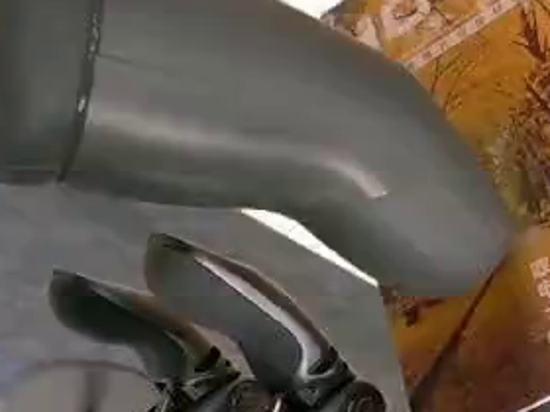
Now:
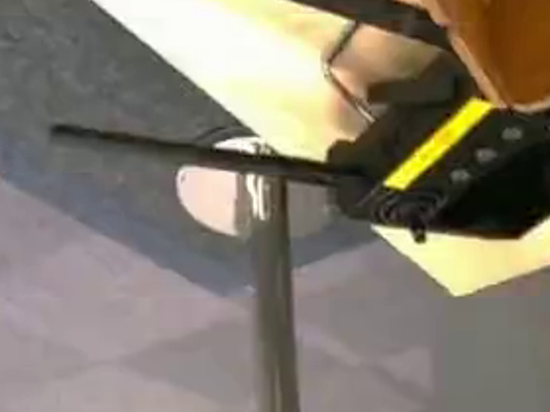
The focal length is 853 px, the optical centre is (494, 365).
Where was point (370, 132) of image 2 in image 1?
out of view
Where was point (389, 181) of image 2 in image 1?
out of view
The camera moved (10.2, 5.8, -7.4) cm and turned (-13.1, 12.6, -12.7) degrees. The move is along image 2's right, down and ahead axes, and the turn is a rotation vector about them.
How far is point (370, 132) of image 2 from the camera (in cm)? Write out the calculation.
Same point in image 1: out of view, so can't triangulate
Depth ≈ 44.5 cm
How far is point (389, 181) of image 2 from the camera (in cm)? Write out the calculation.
Same point in image 1: out of view, so can't triangulate
Depth ≈ 44.1 cm
